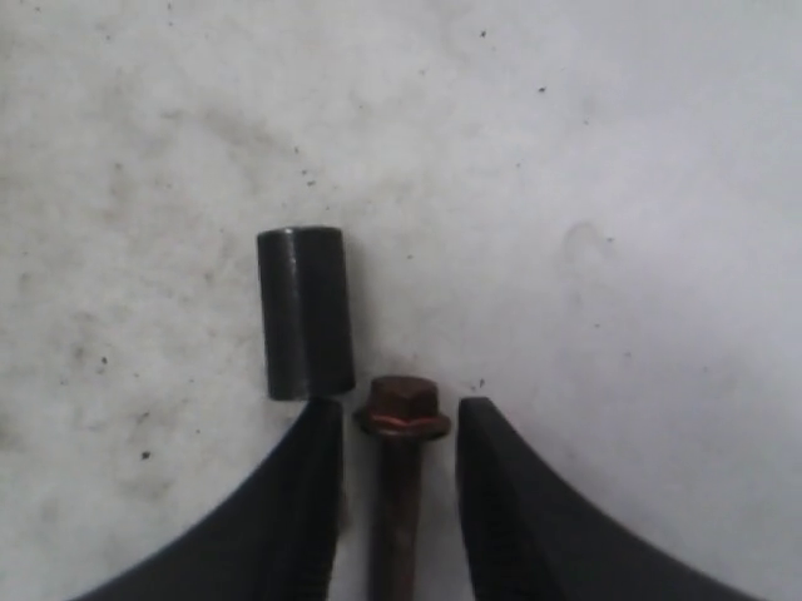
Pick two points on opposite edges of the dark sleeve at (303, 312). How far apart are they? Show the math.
Real size ≈ 1.7 cm
Edge pixels: (263, 316), (348, 309)
Size in the image = √((348 − 263)² + (316 − 309)²) = 85 px
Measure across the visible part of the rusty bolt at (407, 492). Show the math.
Real size ≈ 4.3 cm
Edge pixels: (399, 376), (414, 576)
Size in the image = √((414 − 399)² + (576 − 376)²) = 201 px
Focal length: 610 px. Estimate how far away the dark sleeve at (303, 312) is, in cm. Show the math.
Depth = focal length × real size / size in the image = 610 × 1.7 / 85 = 12.2 cm
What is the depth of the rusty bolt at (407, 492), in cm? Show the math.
Depth = focal length × real size / size in the image = 610 × 4.3 / 201 = 13.0 cm
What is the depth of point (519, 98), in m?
0.141
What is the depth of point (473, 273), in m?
0.138
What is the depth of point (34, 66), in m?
0.133
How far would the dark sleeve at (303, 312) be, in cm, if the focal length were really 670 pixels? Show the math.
Depth = focal length × real size / size in the image = 670 × 1.7 / 85 = 13.4 cm
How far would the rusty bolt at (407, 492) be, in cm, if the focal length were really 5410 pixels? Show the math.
Depth = focal length × real size / size in the image = 5410 × 4.3 / 201 = 115.7 cm
